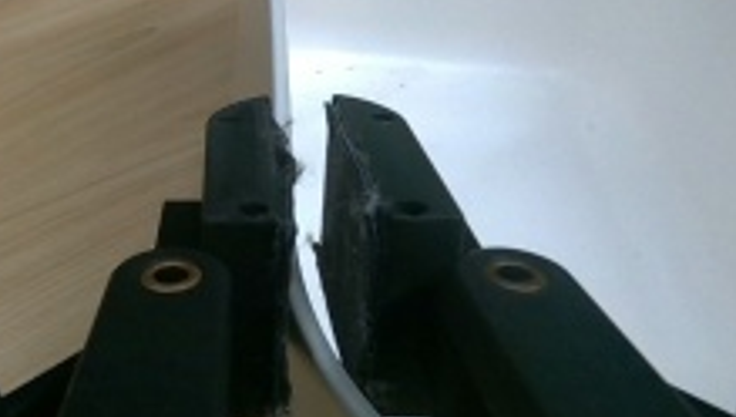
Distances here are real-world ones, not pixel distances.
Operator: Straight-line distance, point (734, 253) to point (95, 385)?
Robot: 0.267 m.
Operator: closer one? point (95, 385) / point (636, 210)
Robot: Point (95, 385).
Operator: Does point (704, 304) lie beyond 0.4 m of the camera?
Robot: No.
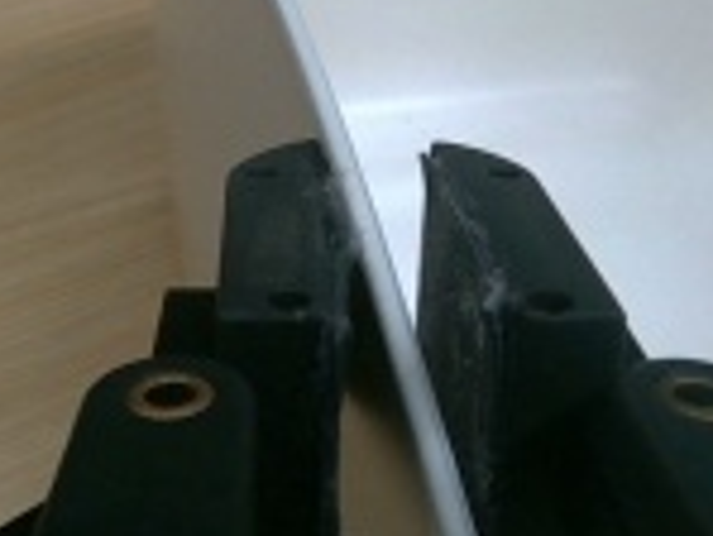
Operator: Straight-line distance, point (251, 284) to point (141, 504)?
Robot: 0.024 m.
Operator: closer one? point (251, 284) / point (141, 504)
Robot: Point (141, 504).
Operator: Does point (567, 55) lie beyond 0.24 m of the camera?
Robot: Yes.
